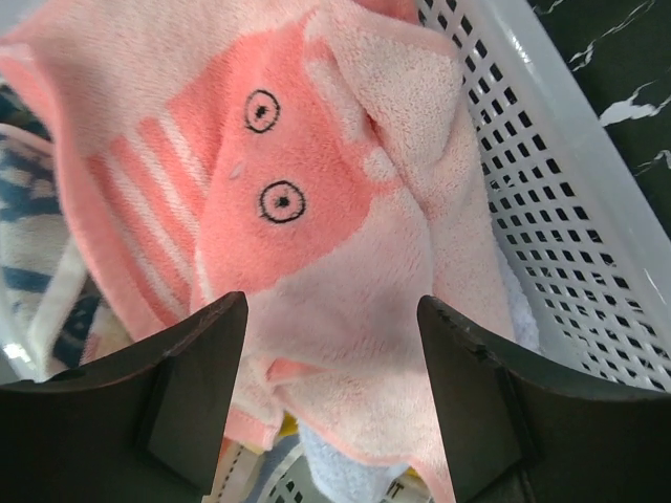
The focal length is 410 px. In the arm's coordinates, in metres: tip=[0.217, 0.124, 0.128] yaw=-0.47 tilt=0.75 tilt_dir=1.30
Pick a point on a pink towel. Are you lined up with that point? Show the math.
Pink towel: at (276, 151)
Spot straight below the gripper: (341, 295)
Offset right in the picture ≈ -0.032 m
Offset up in the picture ≈ 0.060 m
Picture right, in the arm's axes = (cos(yaw), sin(yaw)) = (cos(-0.47), sin(-0.47)) = (0.892, -0.453)
Picture up, in the arm's axes = (-sin(yaw), cos(yaw)) = (0.453, 0.892)
Move = offset right * picture right + offset up * picture up = -0.032 * (0.892, -0.453) + 0.060 * (0.453, 0.892) = (-0.001, 0.068) m
Goal = tip + move = (0.217, 0.124) + (-0.001, 0.068) = (0.216, 0.192) m
Length of the move = sqrt((-0.001)^2 + 0.068^2) = 0.068 m
Lined up (within 0.02 m)? 0.068 >= 0.02, so no
